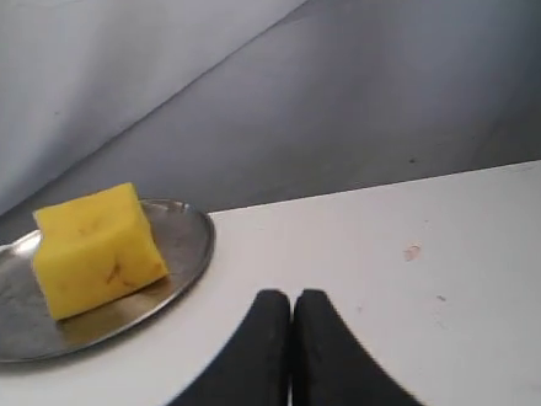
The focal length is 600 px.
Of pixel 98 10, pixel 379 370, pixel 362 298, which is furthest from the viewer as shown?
pixel 98 10

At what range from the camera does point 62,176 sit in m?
0.946

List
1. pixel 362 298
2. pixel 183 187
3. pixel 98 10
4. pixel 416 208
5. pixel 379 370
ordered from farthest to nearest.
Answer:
pixel 183 187
pixel 98 10
pixel 416 208
pixel 362 298
pixel 379 370

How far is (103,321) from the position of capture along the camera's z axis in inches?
21.55

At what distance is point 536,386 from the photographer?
0.402 metres

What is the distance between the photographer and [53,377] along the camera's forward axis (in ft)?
1.649

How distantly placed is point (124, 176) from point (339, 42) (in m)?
0.386

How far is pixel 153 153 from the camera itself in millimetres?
928

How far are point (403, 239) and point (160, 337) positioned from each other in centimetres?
24.0

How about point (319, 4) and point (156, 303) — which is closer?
point (156, 303)

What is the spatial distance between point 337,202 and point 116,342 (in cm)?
26.9

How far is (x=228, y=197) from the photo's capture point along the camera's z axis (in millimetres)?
965

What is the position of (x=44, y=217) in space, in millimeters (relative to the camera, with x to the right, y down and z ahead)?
(-226, 14, 615)

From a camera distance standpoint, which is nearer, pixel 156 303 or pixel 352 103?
pixel 156 303

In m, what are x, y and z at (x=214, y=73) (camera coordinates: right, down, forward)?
(-0.080, -0.185, 0.865)

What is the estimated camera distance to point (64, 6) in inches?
31.30

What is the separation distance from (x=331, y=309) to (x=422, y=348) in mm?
369

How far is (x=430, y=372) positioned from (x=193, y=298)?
0.740ft

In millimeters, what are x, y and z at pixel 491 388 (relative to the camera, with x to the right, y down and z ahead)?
(148, 124, 408)

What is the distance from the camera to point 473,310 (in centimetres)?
47.3

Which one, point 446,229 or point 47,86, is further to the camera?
point 47,86

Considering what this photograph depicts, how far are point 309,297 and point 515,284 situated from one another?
42.5cm

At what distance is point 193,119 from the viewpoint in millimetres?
902
